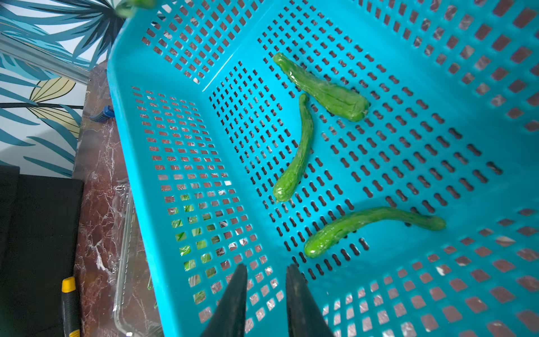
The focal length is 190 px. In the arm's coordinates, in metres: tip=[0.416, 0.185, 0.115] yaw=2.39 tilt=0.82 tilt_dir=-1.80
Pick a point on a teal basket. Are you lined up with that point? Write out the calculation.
Teal basket: at (440, 152)
Where the gripper would land if lowered straight down: (309, 248)
Error right in the image ≈ 0.100 m
Error up in the image ≈ 0.070 m
Image right, in the arm's axes = (cos(yaw), sin(yaw)) = (cos(2.39), sin(2.39)) = (-0.731, 0.683)
Image up, in the arm's axes = (-sin(yaw), cos(yaw)) = (-0.683, -0.731)
Move = error right × image right + error up × image up = 0.100 × (-0.731, 0.683) + 0.070 × (-0.683, -0.731) = (-0.121, 0.017) m
New position = tip + move = (0.416, 0.185) + (-0.121, 0.017) = (0.295, 0.202) m
Length of the move = √((-0.121)² + 0.017²) = 0.122 m
Lined up (within 0.02 m)? 0.122 ≥ 0.02, so no
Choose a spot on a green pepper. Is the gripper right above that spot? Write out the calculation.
Green pepper: at (343, 102)
Where the gripper would land if lowered straight down: (309, 248)
Error right in the image ≈ 0.037 m
Error up in the image ≈ 0.118 m
Image right, in the arm's axes = (cos(yaw), sin(yaw)) = (cos(2.39), sin(2.39)) = (-0.731, 0.683)
Image up, in the arm's axes = (-sin(yaw), cos(yaw)) = (-0.683, -0.731)
Move = error right × image right + error up × image up = 0.037 × (-0.731, 0.683) + 0.118 × (-0.683, -0.731) = (-0.108, -0.061) m
New position = tip + move = (0.416, 0.185) + (-0.108, -0.061) = (0.308, 0.124) m
Length of the move = √((-0.108)² + (-0.061)²) = 0.124 m
Lined up (within 0.02 m)? 0.124 ≥ 0.02, so no
